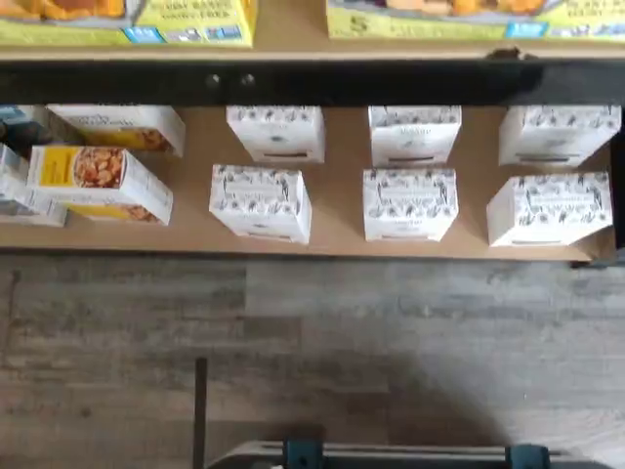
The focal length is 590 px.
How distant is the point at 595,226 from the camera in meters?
0.776

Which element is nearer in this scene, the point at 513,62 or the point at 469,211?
the point at 513,62

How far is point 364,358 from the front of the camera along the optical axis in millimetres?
994

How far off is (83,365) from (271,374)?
0.333 m

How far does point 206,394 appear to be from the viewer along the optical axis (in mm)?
1007

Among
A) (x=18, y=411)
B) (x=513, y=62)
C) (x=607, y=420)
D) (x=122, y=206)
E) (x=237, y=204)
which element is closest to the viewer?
(x=513, y=62)

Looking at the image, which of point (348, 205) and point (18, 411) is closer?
point (348, 205)

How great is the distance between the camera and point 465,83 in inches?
13.48

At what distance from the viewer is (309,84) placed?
351 millimetres

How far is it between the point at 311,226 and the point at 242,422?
350 millimetres

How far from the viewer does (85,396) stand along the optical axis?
3.364ft

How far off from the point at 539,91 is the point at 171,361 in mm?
831

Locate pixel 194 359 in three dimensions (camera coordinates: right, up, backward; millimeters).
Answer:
(-218, -197, -1020)

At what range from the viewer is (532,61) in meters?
0.316

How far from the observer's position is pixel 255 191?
79.6 centimetres

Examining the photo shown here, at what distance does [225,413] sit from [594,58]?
845 millimetres

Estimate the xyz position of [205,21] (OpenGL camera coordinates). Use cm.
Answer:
(-5.8, 11.2, -29.8)

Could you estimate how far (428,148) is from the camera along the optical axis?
88.5cm

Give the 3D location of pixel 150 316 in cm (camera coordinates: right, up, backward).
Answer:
(-30.0, -12.5, -104.1)

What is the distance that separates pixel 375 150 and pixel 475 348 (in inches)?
14.49

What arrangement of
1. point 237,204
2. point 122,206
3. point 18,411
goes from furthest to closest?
1. point 18,411
2. point 122,206
3. point 237,204

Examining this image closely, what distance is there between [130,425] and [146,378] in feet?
0.267
